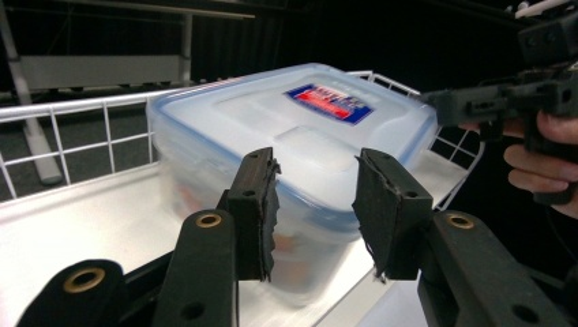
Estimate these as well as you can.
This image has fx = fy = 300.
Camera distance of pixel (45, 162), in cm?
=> Roughly 130.6 cm from the viewpoint.
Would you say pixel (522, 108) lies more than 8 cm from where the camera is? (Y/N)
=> Y
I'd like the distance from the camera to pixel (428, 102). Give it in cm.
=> About 25.5 cm.
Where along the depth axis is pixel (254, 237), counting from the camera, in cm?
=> 7.7 cm or so.
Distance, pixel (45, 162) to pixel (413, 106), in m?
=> 1.594 m or so.
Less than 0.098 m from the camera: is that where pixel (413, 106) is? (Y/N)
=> N
